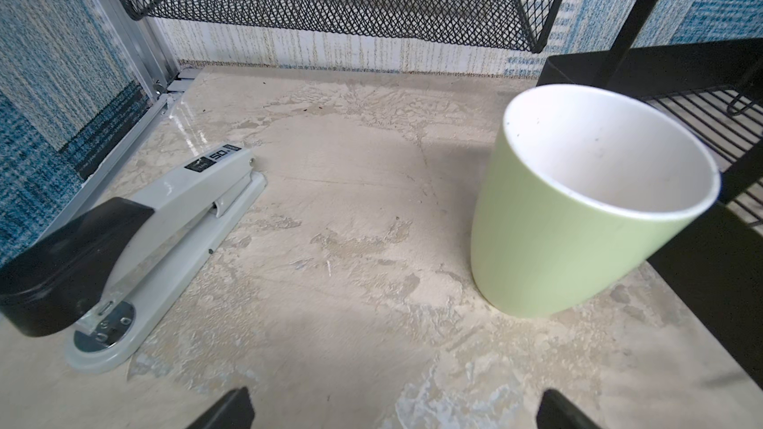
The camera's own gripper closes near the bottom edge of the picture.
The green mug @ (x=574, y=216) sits 10.9cm from the camera.
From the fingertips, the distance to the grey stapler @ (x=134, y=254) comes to 15.4cm.
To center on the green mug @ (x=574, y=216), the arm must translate right.
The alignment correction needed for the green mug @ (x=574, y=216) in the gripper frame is 6.5cm right and 4.5cm up.
